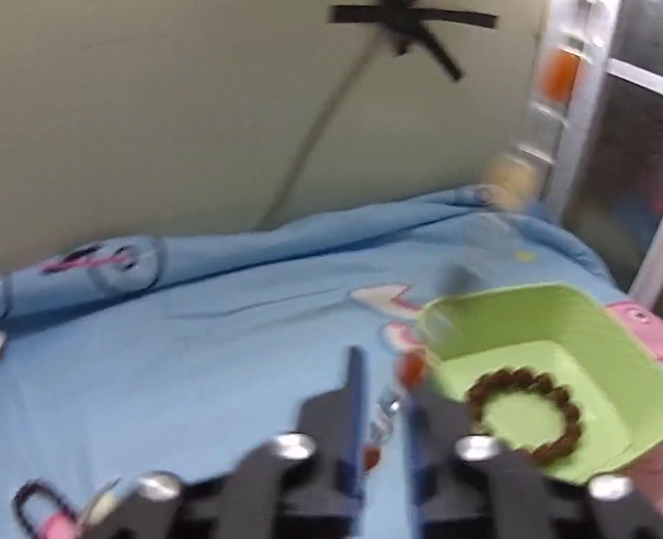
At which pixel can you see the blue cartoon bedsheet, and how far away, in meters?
(178, 381), 0.306 meters

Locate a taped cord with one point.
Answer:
(410,22)

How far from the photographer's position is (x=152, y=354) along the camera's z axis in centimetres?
32.4

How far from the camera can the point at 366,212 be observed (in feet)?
1.513

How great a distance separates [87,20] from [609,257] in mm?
712

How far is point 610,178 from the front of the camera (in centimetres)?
52.7

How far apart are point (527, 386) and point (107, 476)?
0.311 m

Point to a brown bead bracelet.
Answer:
(528, 416)

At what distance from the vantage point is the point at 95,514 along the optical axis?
0.208 metres

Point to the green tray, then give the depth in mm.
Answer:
(642, 352), 273 mm

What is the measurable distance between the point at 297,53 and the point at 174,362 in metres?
0.290

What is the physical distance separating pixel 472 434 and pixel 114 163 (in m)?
0.358

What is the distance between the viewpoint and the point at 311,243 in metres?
0.428

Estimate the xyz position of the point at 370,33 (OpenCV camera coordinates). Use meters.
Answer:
(0.034, -0.237, 0.389)

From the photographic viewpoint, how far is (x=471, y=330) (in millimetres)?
333

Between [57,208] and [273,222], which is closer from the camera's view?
[57,208]

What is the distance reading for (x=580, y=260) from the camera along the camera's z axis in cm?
50.1

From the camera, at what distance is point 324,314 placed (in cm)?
37.8

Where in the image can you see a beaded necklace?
(387, 416)

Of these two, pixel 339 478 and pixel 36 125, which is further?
pixel 36 125

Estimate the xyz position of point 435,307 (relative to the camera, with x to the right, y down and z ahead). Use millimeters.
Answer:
(77, 28, 316)
